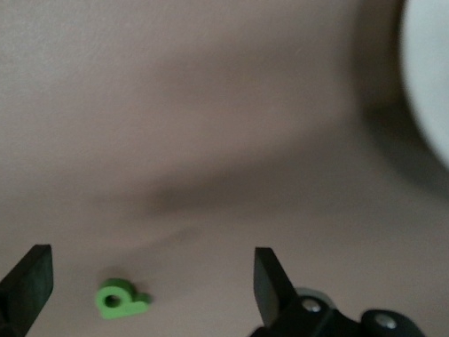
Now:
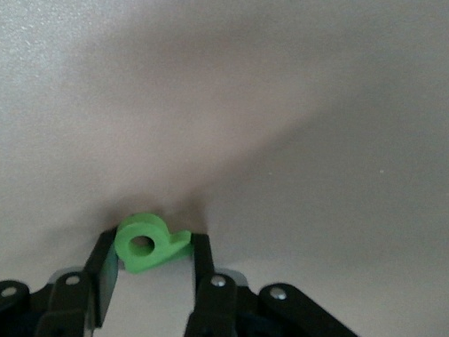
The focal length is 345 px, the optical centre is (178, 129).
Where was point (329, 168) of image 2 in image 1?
[245, 266]
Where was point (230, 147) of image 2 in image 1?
[179, 244]
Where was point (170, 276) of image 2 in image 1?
[132, 321]
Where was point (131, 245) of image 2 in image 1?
[105, 299]
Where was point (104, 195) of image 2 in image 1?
[93, 263]
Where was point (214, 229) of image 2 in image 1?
[164, 295]
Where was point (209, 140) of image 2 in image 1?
[166, 239]
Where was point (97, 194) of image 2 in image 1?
[88, 262]
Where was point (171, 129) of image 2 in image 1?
[141, 229]
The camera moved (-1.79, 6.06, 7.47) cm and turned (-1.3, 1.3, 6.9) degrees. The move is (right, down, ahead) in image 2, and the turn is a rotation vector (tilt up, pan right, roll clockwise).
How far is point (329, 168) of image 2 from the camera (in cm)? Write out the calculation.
Match in image 1: (245, 266)
Lens distortion: small
With the camera's turn undone = (245, 266) rotated by (1.3, -1.3, -6.9) degrees = (252, 248)
Shift in y = 248 - 168 = 80 px
Pixels from centre = 248 - 129 = 119 px
Depth = (focal length * move down - pixels from centre * move ahead) / shift = (345 * 6.06 - 119 * 7.47) / 80 = (2090.7 - 888.93) / 80 = 1201.77 / 80 = 15.0 cm
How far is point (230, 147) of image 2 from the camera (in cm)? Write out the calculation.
Match in image 1: (179, 244)
Lens distortion: small
With the camera's turn undone = (179, 244) rotated by (1.3, -1.3, -6.9) degrees = (184, 235)
Shift in y = 235 - 147 = 88 px
Pixels from centre = 235 - 129 = 106 px
Depth = (focal length * move down - pixels from centre * move ahead) / shift = (345 * 6.06 - 106 * 7.47) / 88 = (2090.7 - 791.82) / 88 = 1298.88 / 88 = 14.8 cm
